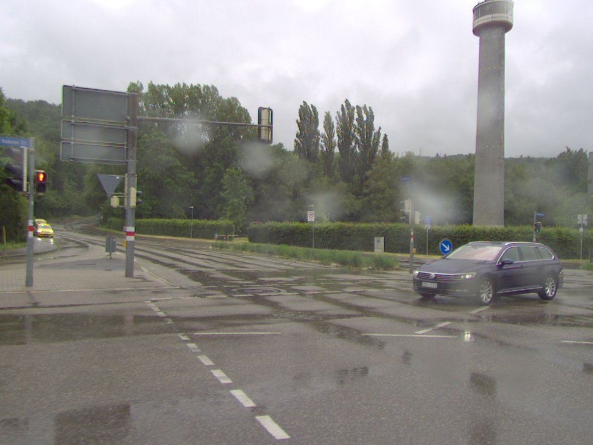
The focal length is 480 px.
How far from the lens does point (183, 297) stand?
425 inches

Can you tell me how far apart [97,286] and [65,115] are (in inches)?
260

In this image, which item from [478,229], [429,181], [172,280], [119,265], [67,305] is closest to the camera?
[67,305]

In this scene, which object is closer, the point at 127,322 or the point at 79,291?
the point at 79,291

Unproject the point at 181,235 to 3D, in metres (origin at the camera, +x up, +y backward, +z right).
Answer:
(-1.74, -67.69, -16.36)

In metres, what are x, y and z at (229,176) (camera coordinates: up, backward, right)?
(6.99, -76.62, -10.79)

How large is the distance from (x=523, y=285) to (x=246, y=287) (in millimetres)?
7081

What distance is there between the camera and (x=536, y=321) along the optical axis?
900 centimetres

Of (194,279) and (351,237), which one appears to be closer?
(194,279)

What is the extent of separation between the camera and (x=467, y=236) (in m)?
43.4

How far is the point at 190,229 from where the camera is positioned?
7065 cm

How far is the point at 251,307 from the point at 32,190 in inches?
287

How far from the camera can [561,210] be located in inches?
2762

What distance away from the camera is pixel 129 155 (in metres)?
16.0

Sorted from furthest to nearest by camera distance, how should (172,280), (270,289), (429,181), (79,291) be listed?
(429,181) > (172,280) > (270,289) > (79,291)

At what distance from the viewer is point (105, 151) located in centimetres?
1614

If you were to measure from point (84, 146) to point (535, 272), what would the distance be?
554 inches

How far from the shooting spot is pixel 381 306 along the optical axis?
1049 centimetres

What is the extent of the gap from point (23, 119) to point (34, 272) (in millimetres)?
26574

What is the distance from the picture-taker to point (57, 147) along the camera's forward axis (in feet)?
50.9

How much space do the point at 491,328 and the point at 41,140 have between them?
38.7 m

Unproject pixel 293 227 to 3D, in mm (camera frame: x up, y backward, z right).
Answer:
(-576, -54243, -419)

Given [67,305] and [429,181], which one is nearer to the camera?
[67,305]
